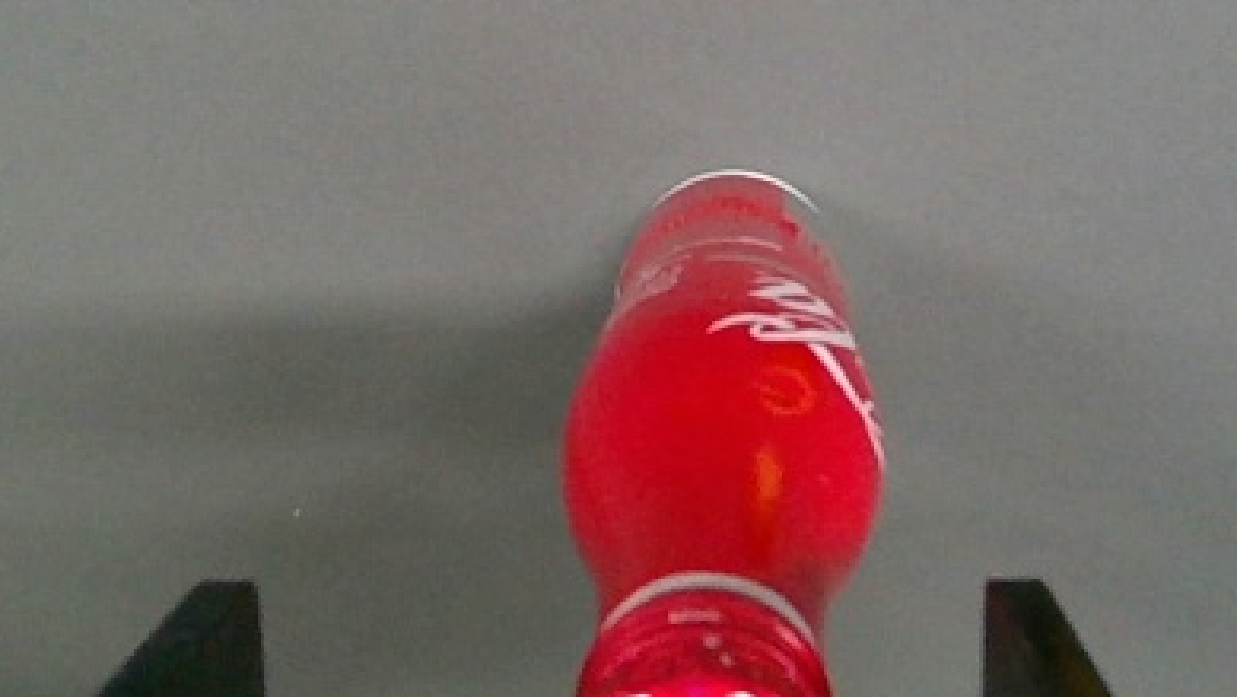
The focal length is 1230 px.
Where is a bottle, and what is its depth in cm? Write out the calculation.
Location: (723, 437)
Endpoints: (577, 536), (866, 536)
Apparent size = 866 − 577 = 289 px
Real size ≈ 3.9 cm
Depth = focal length × real size ÷ apparent size = 1230 × 3.9 ÷ 289 = 16.6 cm
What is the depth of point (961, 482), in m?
0.314
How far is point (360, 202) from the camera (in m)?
0.302
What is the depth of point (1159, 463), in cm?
31.1
